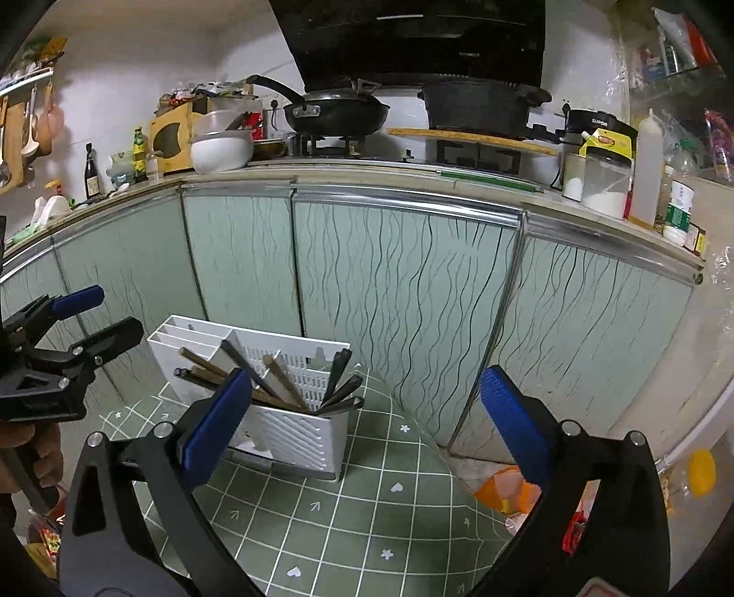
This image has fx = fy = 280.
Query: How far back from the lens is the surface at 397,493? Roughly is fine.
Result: Approx. 0.30 metres.
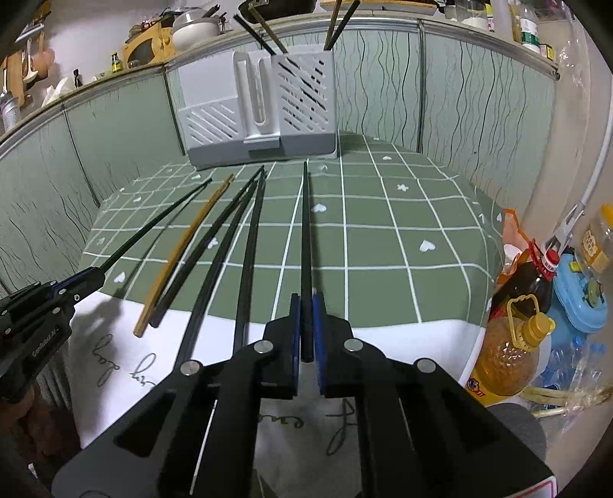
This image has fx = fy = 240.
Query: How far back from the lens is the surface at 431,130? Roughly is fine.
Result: Approx. 0.51 metres.
